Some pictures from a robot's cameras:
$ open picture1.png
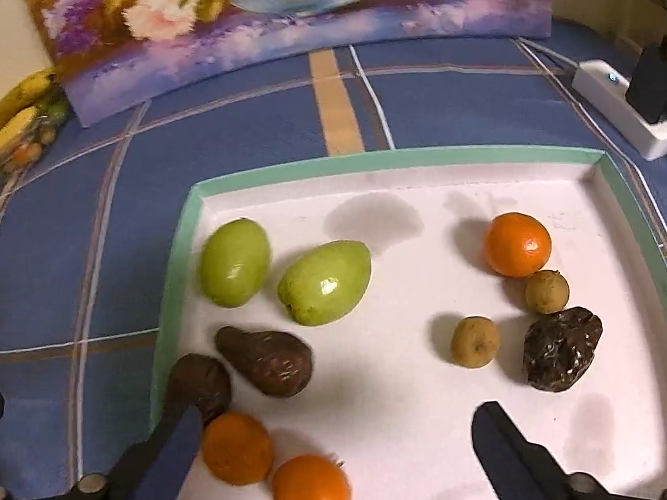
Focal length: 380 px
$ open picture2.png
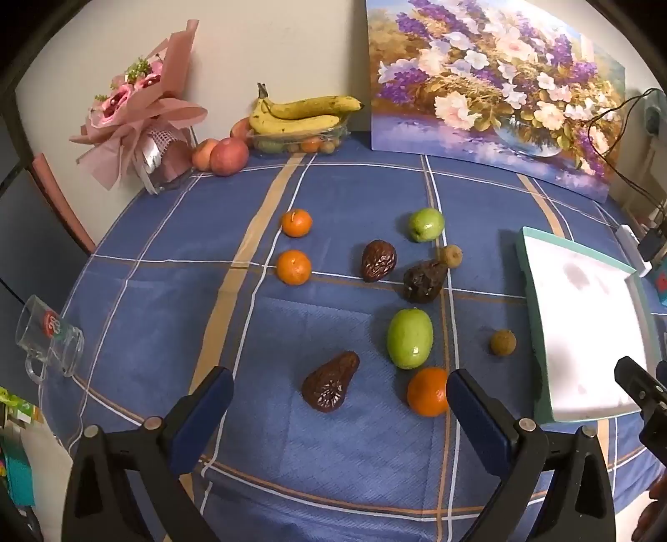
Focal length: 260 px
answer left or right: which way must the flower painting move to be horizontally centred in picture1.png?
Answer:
right
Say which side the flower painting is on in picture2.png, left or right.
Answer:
right
